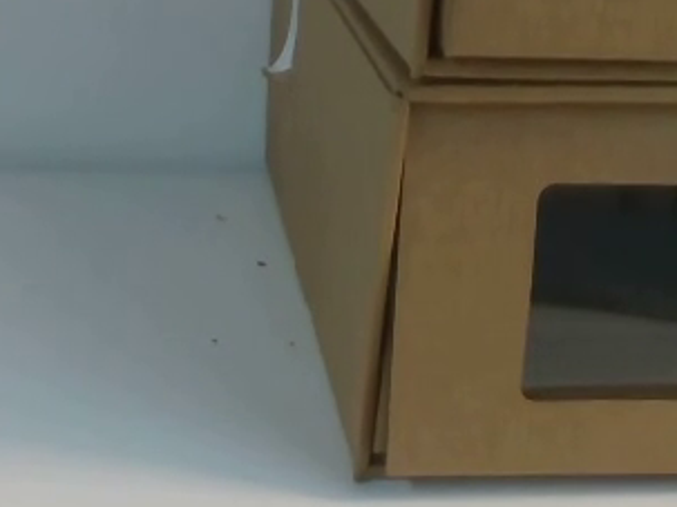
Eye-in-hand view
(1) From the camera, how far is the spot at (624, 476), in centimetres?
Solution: 48
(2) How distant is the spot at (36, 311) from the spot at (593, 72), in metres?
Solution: 0.27
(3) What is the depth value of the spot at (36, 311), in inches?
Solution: 22
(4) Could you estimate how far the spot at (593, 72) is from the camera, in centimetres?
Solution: 41
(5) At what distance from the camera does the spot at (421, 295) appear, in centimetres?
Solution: 44
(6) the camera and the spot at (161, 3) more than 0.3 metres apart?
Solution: yes
